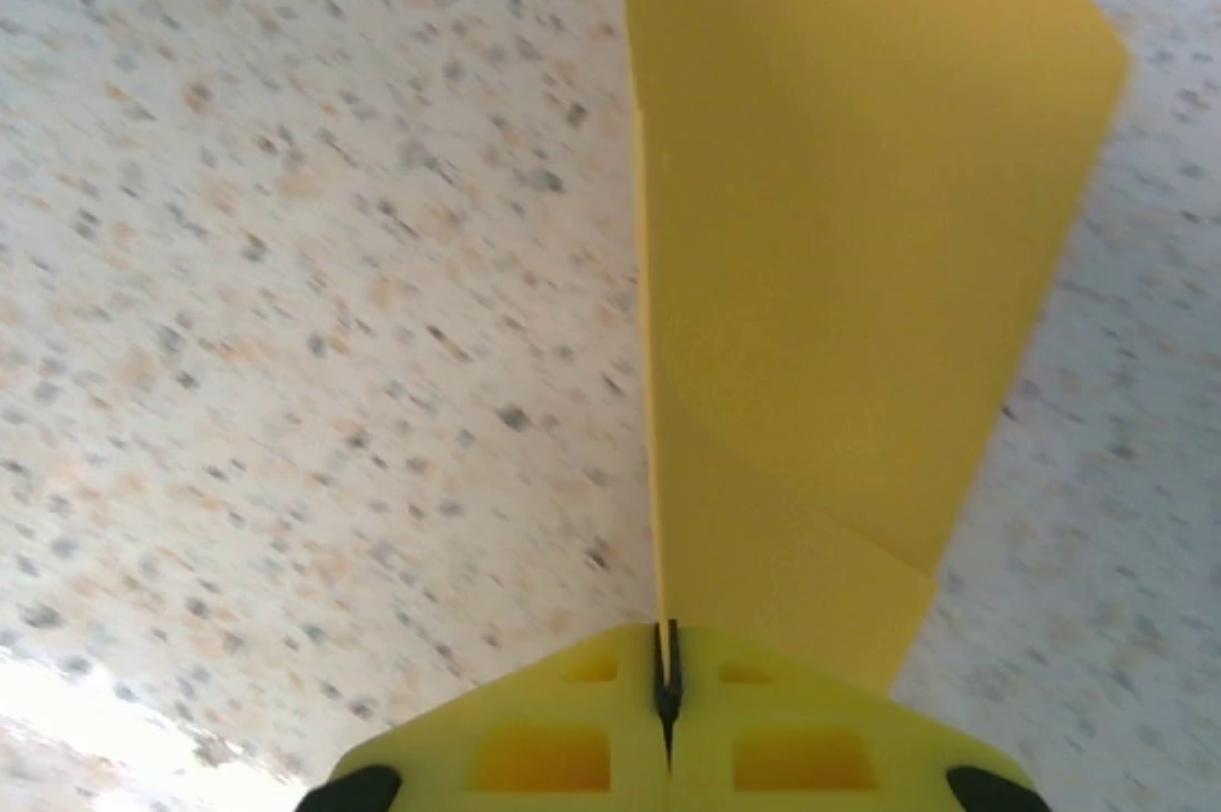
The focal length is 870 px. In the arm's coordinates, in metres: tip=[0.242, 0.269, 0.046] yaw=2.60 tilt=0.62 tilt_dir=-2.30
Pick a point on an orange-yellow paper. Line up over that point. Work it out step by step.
Orange-yellow paper: pixel (833, 189)
Spot straight below the gripper: (637, 621)
Offset right in the picture ≈ 0.032 m
Offset up in the picture ≈ 0.067 m
Picture right, in the arm's axes = (cos(yaw), sin(yaw)) = (cos(2.60), sin(2.60)) = (-0.857, 0.516)
Picture up, in the arm's axes = (-sin(yaw), cos(yaw)) = (-0.516, -0.857)
Move = offset right × picture right + offset up × picture up = 0.032 × (-0.857, 0.516) + 0.067 × (-0.516, -0.857) = (-0.062, -0.041) m
Goal = tip + move = (0.242, 0.269) + (-0.062, -0.041) = (0.180, 0.228) m
Length of the move = √((-0.062)² + (-0.041)²) = 0.074 m
Lined up already (within 0.02 m)? 0.074 ≥ 0.02, so no
